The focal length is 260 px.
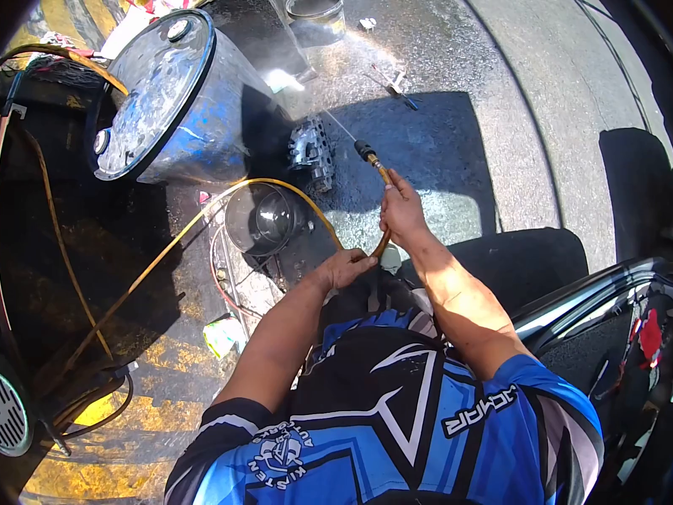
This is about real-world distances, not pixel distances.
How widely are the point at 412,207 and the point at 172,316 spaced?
1.148 m

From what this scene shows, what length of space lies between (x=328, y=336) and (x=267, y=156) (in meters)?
0.852

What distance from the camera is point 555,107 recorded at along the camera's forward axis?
1083 mm

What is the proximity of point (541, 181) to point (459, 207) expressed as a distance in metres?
0.632

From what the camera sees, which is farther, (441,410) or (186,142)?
(186,142)

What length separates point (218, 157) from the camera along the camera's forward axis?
0.703 meters

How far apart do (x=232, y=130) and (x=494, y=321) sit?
0.780 m

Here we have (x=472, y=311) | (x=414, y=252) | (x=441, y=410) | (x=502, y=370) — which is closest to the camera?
(x=441, y=410)

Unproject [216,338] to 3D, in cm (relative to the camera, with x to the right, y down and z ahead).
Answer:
(-67.4, 47.5, 128.2)

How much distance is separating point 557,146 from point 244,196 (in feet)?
6.165

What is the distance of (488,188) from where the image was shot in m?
1.228

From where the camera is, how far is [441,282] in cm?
38.2

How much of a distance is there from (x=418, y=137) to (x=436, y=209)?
40.0 centimetres

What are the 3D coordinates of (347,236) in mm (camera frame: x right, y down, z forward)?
(56, -82, 1340)

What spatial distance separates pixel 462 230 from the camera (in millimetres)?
1258

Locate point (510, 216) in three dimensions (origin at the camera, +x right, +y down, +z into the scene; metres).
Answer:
(0.968, -0.214, 1.202)

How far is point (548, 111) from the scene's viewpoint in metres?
1.086

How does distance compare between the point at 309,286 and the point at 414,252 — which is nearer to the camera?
the point at 414,252

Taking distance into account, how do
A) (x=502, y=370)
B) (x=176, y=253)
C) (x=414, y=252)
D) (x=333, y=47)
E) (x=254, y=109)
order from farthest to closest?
(x=333, y=47) → (x=176, y=253) → (x=254, y=109) → (x=414, y=252) → (x=502, y=370)

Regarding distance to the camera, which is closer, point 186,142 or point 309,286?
point 309,286

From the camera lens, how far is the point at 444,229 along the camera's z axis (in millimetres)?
1265

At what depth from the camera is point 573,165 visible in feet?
3.585

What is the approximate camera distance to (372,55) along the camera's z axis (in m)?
1.233
